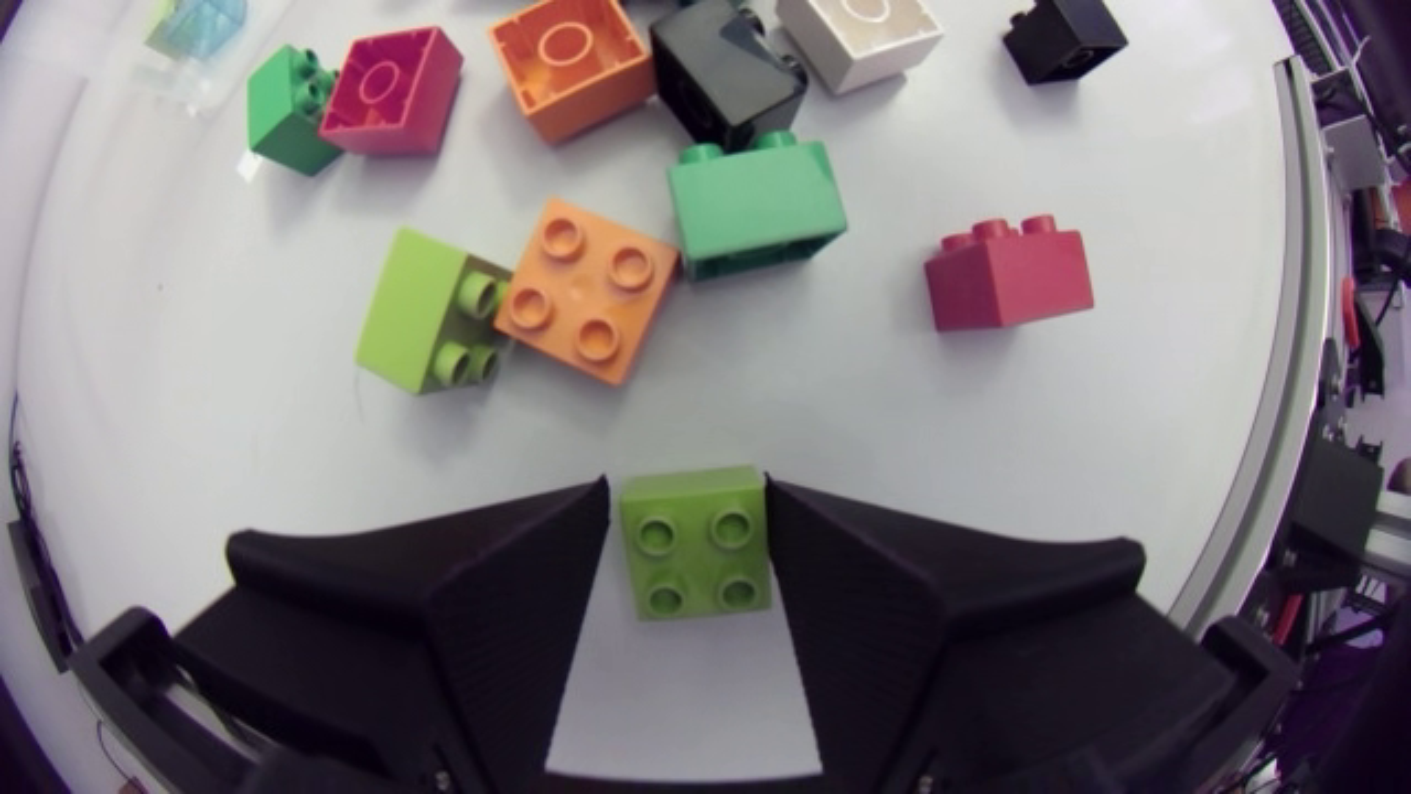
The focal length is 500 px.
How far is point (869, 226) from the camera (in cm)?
12.0
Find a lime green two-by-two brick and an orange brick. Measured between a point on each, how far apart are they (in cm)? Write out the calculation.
Lime green two-by-two brick: at (695, 537), depth ≈ 9.9 cm
Orange brick: at (587, 292), depth ≈ 10.3 cm
Offset in the image plane ≈ 5.6 cm
Depth offset = 10.3 - 9.9 = 0.4 cm
Total distance = √(offset in the image plane² + depth offset²) = √(5.6² + 0.4²) = 5.6 cm
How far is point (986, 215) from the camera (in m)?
0.12
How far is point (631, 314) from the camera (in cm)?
10.3
